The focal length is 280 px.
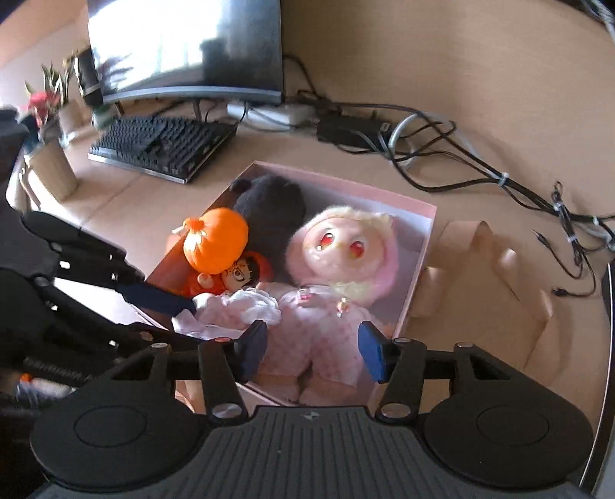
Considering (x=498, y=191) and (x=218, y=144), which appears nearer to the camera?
(x=498, y=191)

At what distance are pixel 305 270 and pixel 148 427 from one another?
179 mm

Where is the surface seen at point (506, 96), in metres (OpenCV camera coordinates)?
(0.249, -0.211, 0.261)

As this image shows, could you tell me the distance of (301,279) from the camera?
0.726ft

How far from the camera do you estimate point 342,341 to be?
18.5 centimetres

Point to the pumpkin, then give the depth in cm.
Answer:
[215, 245], 20.9 cm

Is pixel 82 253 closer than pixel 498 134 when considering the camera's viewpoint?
Yes

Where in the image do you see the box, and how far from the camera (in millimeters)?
(423, 245), 236 millimeters

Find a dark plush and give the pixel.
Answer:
[269,215]

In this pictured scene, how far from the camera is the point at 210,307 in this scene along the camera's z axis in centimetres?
18.6

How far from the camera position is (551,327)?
0.210 metres

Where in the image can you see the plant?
(42, 103)

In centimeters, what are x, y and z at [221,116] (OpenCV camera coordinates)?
(-19.0, -30.0, 52.4)

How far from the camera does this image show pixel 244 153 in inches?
16.93

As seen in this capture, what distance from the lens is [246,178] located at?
0.935ft

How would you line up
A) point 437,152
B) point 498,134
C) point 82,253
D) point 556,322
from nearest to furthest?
point 82,253 < point 556,322 < point 498,134 < point 437,152

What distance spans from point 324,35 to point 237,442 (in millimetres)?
503

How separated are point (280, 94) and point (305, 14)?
183mm

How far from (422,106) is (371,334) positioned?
0.380m

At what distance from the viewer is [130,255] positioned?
31.9 cm

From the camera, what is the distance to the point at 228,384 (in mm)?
67
